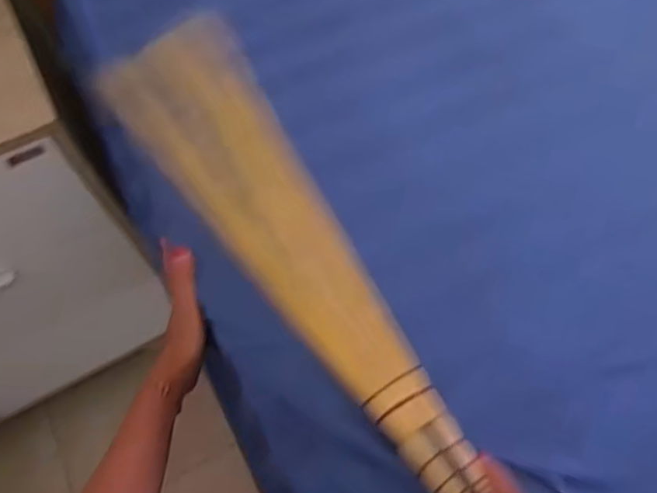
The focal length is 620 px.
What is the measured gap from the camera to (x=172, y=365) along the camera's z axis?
57.6 centimetres

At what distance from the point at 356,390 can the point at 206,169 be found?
263mm

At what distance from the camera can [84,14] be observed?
75.3cm

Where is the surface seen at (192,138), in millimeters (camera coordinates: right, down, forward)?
(-135, -109, 630)

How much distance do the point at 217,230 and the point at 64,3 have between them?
0.39 metres

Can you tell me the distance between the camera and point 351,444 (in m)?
0.49

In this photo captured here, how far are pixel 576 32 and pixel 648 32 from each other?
74 millimetres

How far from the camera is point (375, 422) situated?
1.597ft

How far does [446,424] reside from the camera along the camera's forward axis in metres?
0.48

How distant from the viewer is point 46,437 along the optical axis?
1.36 meters

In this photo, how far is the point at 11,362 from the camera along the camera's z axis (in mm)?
1213

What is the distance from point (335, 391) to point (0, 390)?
95.9cm

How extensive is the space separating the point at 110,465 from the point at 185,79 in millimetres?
378

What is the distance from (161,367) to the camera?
0.58 meters

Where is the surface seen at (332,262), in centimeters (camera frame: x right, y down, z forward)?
(0.6, 1.4, 55.8)

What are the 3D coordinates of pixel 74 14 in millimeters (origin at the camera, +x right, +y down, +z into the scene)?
(-304, -280, 763)

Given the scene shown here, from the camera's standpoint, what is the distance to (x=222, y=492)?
1268mm

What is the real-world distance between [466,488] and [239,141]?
38.1 cm
